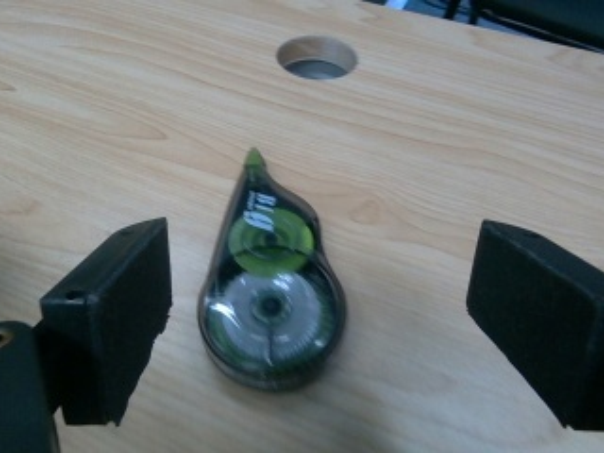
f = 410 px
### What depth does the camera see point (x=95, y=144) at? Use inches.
7.7 in

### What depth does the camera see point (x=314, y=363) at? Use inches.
5.1 in

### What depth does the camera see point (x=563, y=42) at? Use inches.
27.2 in

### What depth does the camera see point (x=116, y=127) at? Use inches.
8.0 in

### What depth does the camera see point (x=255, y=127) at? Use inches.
8.2 in

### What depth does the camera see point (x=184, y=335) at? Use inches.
5.5 in

